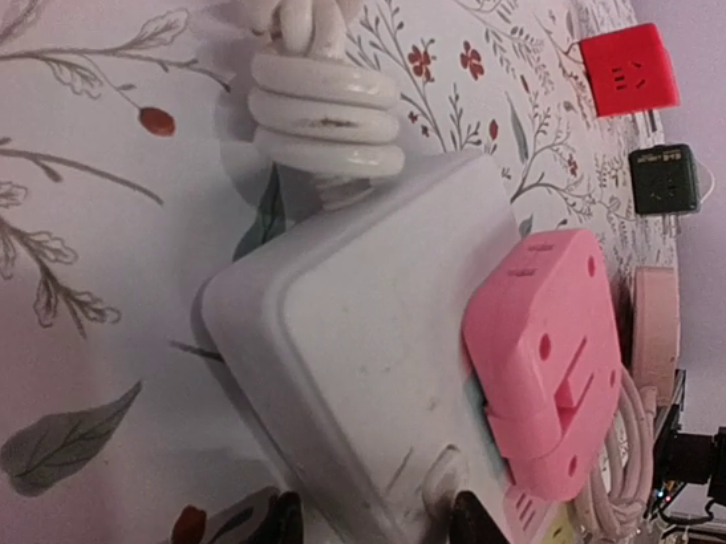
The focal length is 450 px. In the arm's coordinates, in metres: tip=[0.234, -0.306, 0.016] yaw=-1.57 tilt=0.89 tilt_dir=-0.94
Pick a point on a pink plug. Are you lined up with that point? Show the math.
Pink plug: at (540, 333)
Going straight down, the gripper lands at: (376, 515)
Error right in the picture ≈ 0.022 m
Error up in the picture ≈ 0.041 m
Picture right, in the arm's axes = (cos(yaw), sin(yaw)) = (cos(-1.57), sin(-1.57)) = (0.001, -1.000)
Picture up, in the arm's axes = (-sin(yaw), cos(yaw)) = (1.000, 0.001)
Move = error right × picture right + error up × picture up = 0.022 × (0.001, -1.000) + 0.041 × (1.000, 0.001) = (0.041, -0.022) m
New position = tip + move = (0.234, -0.306) + (0.041, -0.022) = (0.275, -0.328) m
Distance to move = √(0.041² + (-0.022)²) = 0.047 m
Lined up (within 0.02 m)? 0.047 ≥ 0.02, so no
